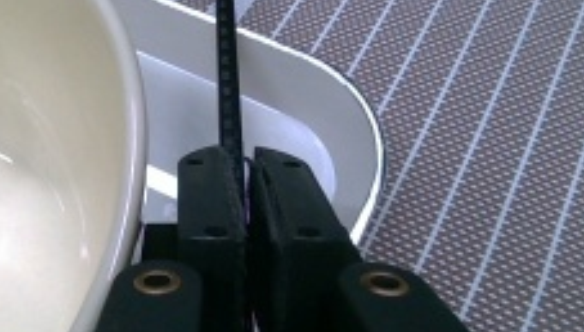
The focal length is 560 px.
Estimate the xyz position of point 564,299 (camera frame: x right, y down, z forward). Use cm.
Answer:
(6.2, 3.1, 14.2)

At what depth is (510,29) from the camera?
183 millimetres

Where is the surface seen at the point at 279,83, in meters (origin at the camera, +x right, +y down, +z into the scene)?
(-0.004, -0.022, 0.151)

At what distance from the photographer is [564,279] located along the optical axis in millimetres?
145

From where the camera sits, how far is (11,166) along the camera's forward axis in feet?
0.42

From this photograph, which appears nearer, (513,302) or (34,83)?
(34,83)

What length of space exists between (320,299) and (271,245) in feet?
0.03

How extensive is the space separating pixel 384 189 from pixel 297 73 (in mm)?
38

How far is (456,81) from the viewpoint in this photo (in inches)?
6.73

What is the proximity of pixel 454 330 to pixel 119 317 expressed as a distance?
37mm

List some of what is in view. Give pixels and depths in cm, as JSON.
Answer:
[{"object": "thin black chopstick", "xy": [225, 24], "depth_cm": 14.8}]

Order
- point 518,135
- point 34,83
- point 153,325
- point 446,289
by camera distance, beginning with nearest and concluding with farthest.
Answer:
point 153,325 → point 34,83 → point 446,289 → point 518,135

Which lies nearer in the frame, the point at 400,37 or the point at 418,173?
the point at 418,173

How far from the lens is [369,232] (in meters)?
0.14

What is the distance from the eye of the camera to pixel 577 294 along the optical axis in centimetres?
14.3

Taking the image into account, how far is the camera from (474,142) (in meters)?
0.16

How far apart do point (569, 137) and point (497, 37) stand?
37 mm

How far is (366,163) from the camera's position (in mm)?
142
